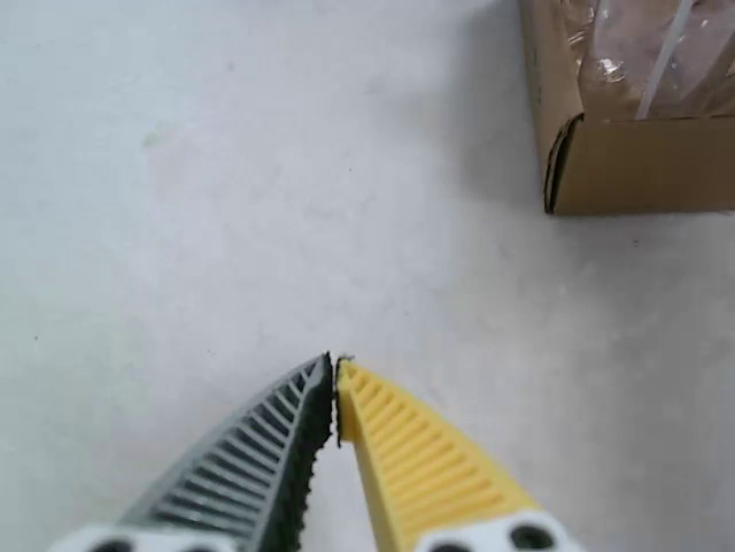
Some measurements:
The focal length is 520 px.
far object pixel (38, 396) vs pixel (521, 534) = pixel (38, 396)
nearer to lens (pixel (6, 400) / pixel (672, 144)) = pixel (672, 144)
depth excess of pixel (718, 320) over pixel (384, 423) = 7.1 cm
